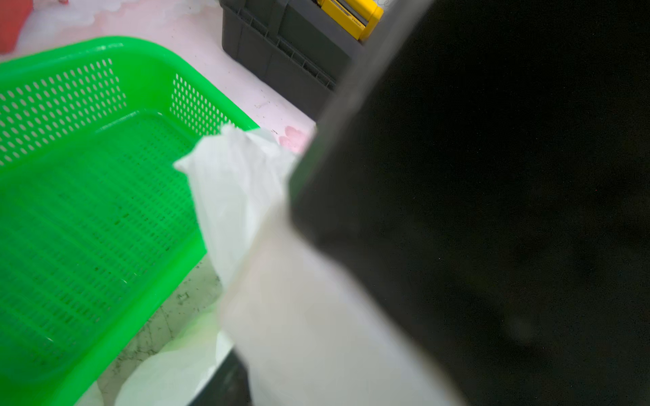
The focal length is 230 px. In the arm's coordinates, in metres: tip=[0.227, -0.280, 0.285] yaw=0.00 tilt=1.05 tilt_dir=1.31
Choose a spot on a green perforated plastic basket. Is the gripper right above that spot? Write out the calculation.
Green perforated plastic basket: at (109, 107)
Where the gripper would land: (236, 335)
Error right in the image ≈ -0.225 m
Error up in the image ≈ 0.262 m
Image right, in the arm's axes = (cos(yaw), sin(yaw)) = (cos(0.00), sin(0.00)) = (1.000, 0.000)
Image up, in the arm's axes = (-sin(yaw), cos(yaw)) = (0.000, 1.000)
Move = error right * image right + error up * image up = -0.225 * (1.000, 0.000) + 0.262 * (0.000, 1.000) = (-0.225, 0.262) m
Goal = tip + move = (0.227, -0.280) + (-0.225, 0.262) = (0.002, -0.018) m
Distance to move = sqrt((-0.225)^2 + 0.262^2) = 0.345 m
Lined up (within 0.02 m)? 0.345 >= 0.02, so no
